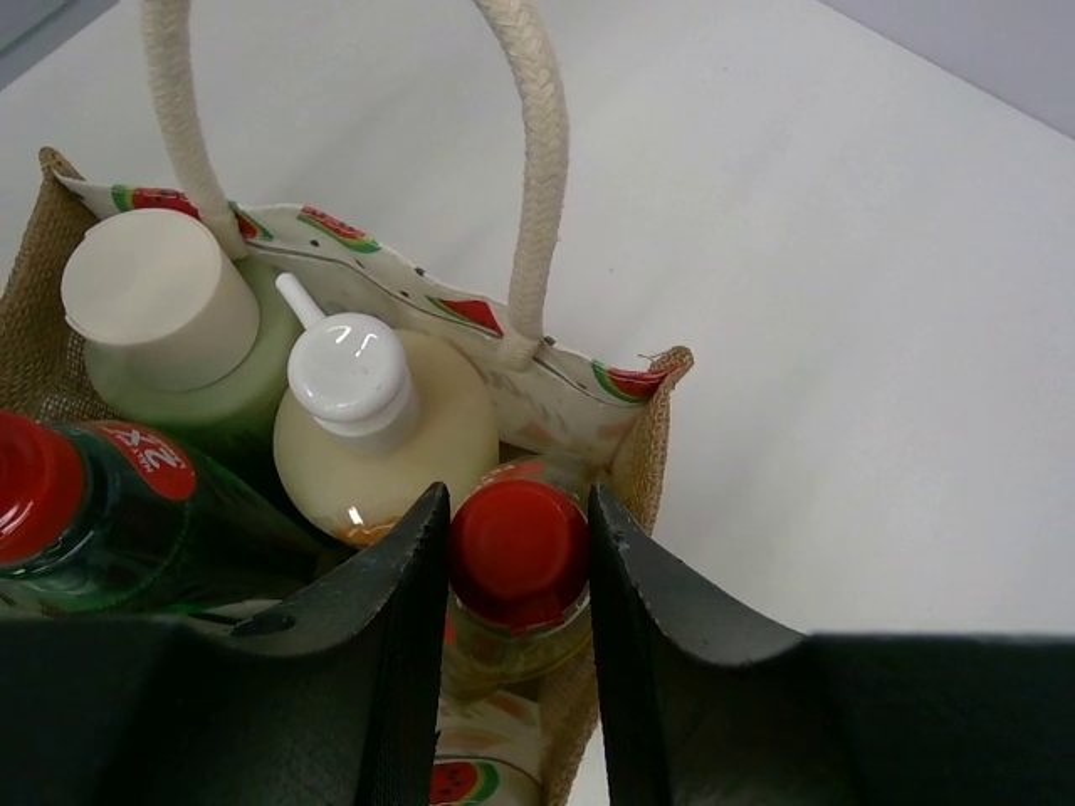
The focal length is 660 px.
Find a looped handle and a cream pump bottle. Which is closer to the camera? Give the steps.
Looped handle: at (528, 26), depth ≈ 13.0 cm
Cream pump bottle: at (387, 415), depth ≈ 17.8 cm
Comparison: 13.0 < 17.8
Answer: looped handle
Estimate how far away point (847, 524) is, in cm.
33.1
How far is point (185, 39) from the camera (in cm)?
15.3
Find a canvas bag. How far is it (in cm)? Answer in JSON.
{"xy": [561, 398], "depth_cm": 22.6}
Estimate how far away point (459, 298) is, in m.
0.20
